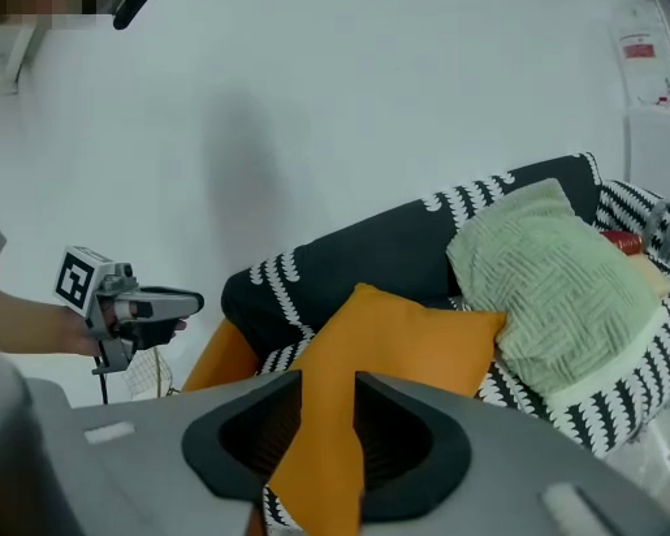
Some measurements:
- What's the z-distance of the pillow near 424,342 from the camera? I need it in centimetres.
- 31.4 centimetres
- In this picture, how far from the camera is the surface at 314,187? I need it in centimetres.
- 54.7 centimetres
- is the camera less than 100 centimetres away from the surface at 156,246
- yes
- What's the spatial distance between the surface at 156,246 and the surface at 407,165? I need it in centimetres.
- 95.1 centimetres
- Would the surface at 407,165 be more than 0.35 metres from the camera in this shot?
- yes
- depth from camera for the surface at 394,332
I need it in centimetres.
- 35.6 centimetres
